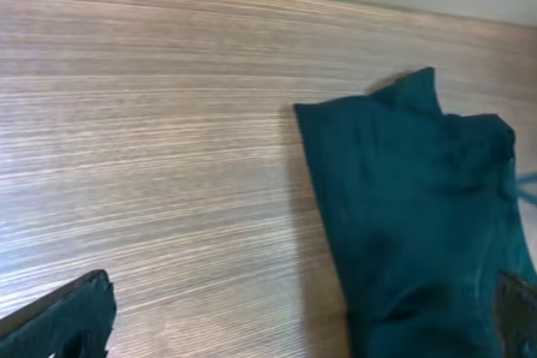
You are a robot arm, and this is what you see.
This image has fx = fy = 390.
What is the fingertip distance to the fabric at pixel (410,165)?
1. 12 inches
2. 9 inches
1. 12 inches

